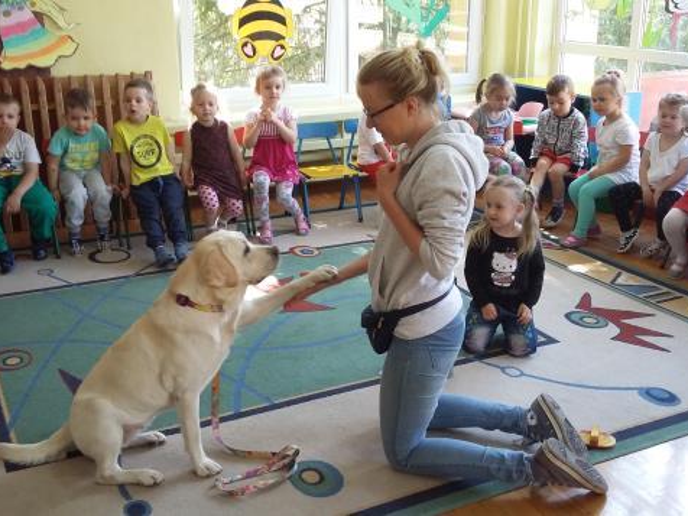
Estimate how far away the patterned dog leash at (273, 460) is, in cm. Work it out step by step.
Endpoints: (219, 373), (220, 493)
Real span ≈ 38.9 cm
Span in pixels = sqrt((220 - 219)^2 + (493 - 373)^2) = 120 px
Focal length ≈ 790 px
Distance = focal length * real span / span in pixels = 790 * 38.9 / 120 = 256.1 cm
